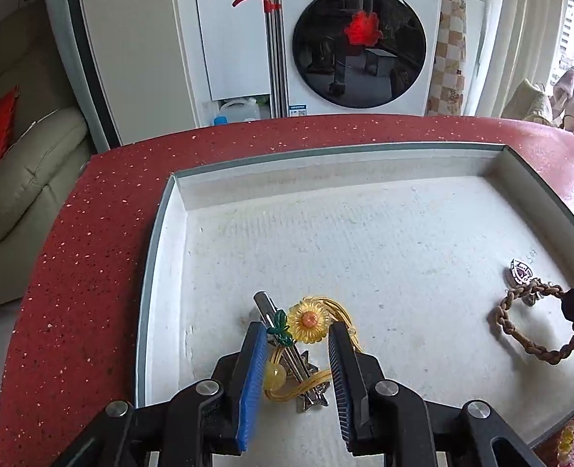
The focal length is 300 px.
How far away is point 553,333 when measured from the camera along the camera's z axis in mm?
128

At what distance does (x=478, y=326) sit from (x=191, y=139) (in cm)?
31.7

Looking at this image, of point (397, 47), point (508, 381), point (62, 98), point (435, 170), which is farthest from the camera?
point (397, 47)

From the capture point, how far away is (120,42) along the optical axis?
59.5cm

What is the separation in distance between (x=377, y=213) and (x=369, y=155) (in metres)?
0.045

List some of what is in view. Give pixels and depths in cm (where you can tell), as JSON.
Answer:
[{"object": "silver star clip", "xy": [313, 396], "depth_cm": 12.3}, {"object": "yellow sunflower hair tie", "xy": [308, 320]}, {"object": "washing machine", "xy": [359, 30], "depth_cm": 87.0}, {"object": "bracelet", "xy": [516, 339]}, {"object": "white tray", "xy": [177, 261], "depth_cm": 18.5}]

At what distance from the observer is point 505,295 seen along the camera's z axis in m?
0.152

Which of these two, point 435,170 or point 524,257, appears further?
point 435,170

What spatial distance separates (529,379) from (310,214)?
0.591 ft

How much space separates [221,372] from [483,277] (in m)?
0.167

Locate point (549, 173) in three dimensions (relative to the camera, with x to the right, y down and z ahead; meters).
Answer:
(0.309, -0.078, 0.254)

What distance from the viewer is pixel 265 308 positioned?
0.154m

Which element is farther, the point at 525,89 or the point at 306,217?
the point at 525,89

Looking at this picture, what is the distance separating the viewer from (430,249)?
0.183 m

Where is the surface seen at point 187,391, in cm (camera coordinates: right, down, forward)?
(-2.8, 4.3, 7.2)

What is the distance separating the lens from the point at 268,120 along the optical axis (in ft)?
1.085

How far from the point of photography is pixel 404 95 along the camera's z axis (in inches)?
41.77

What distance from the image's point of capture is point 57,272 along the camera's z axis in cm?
19.7
